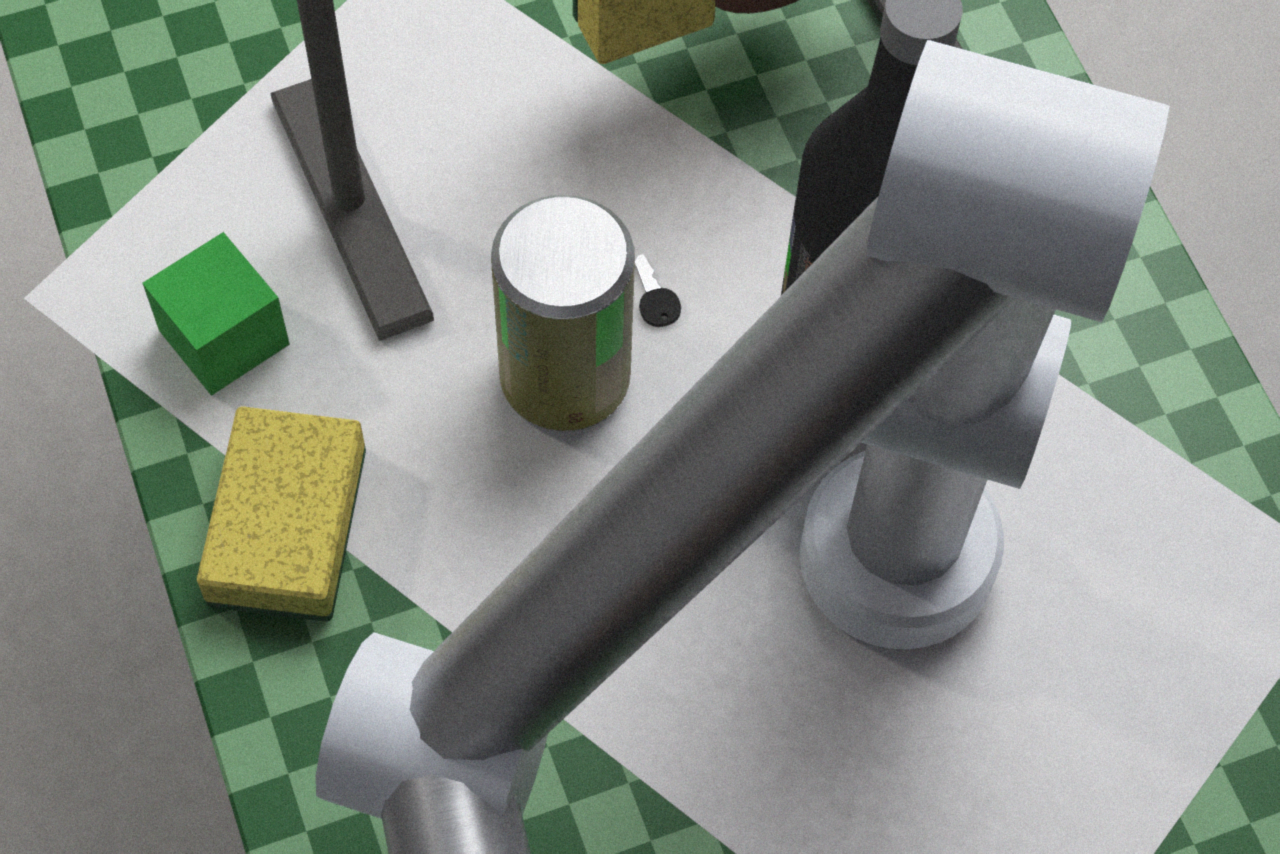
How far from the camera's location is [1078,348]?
45.27 inches

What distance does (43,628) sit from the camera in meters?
1.756

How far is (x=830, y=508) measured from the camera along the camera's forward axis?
1.067 metres

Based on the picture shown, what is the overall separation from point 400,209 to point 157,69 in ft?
0.529

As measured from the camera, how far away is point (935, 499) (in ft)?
3.170

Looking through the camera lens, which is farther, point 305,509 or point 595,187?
point 595,187

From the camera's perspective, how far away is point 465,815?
0.884m

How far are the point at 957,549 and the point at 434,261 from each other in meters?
0.317

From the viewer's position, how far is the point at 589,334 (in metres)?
1.034

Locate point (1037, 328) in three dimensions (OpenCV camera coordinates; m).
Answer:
(0.141, -0.035, 0.796)

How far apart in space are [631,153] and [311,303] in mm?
189

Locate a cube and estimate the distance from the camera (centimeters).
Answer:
(217, 313), 109.3 centimeters

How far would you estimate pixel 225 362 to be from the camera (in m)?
1.111

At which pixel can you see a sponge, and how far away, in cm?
(282,514), 106.4 cm

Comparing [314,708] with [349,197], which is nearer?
[314,708]

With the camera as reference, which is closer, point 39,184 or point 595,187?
point 595,187

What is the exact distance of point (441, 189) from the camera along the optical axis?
1.185m

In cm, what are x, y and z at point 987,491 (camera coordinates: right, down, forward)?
(16.7, 3.1, 107.7)

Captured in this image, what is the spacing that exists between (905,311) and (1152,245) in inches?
19.36
